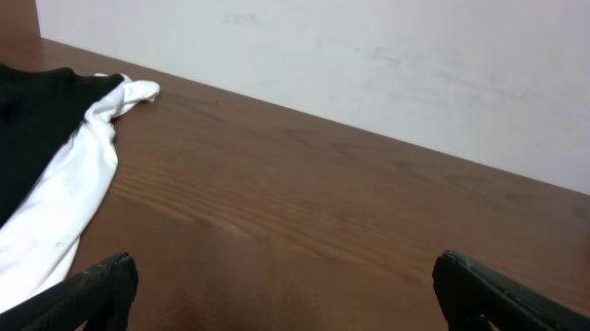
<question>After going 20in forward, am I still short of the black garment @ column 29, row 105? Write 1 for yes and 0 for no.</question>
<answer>0</answer>
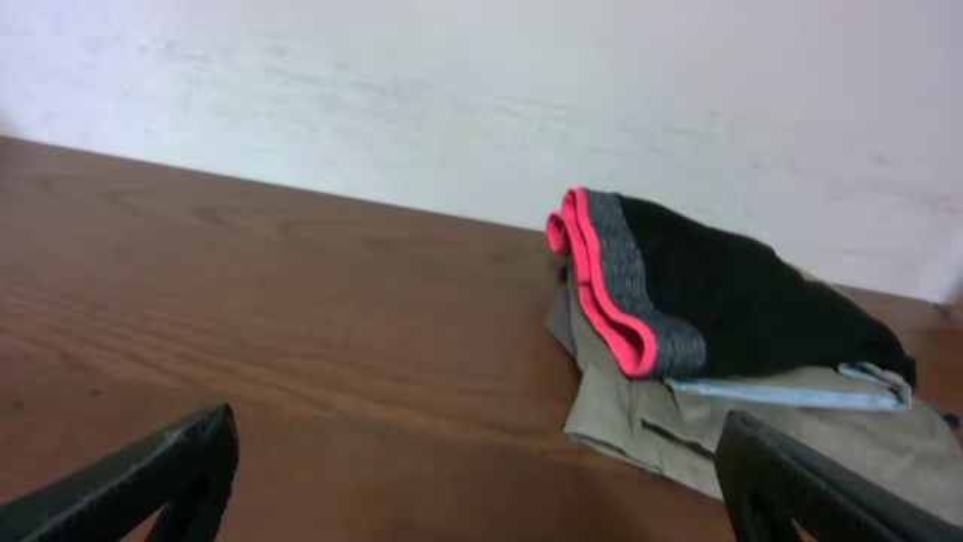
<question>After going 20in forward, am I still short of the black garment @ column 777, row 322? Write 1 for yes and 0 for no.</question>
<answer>0</answer>
